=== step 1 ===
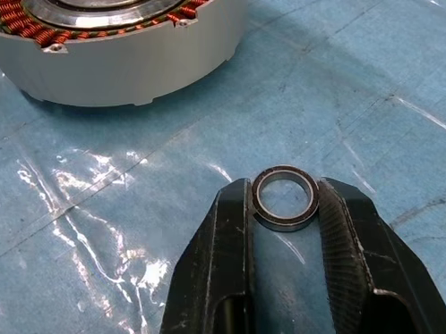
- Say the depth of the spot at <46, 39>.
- roughly 115 mm
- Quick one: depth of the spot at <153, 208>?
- roughly 109 mm
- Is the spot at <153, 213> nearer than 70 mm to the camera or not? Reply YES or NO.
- NO
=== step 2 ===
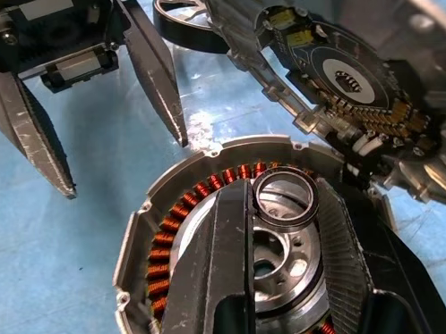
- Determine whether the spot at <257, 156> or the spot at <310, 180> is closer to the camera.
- the spot at <310, 180>
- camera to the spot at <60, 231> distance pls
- roughly 168 mm
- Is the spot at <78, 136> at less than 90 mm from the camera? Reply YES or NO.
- NO
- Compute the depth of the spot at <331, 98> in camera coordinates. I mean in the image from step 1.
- roughly 130 mm
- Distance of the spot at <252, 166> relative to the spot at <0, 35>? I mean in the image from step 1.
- roughly 86 mm
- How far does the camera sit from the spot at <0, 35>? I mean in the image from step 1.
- roughly 109 mm
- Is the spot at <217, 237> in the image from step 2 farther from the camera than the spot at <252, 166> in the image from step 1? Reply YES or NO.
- NO
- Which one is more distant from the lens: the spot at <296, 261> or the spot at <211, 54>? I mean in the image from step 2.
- the spot at <211, 54>
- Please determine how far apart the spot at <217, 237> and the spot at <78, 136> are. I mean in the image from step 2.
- roughly 164 mm
